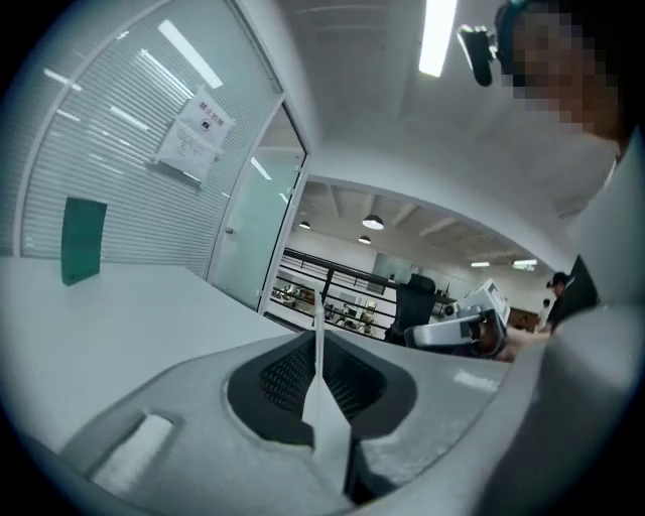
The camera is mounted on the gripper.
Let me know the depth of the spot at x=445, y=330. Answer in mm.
The spot at x=445, y=330 sits about 140 mm away.
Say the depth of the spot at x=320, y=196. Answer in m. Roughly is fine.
The camera is 4.58 m from the spot at x=320, y=196.
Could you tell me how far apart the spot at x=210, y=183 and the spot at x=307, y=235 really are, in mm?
About 3990 mm, straight-line.
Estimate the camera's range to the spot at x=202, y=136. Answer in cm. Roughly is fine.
About 58 cm from the camera.
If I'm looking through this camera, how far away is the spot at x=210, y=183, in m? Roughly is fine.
About 0.77 m.
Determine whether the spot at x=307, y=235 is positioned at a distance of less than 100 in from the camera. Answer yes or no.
no
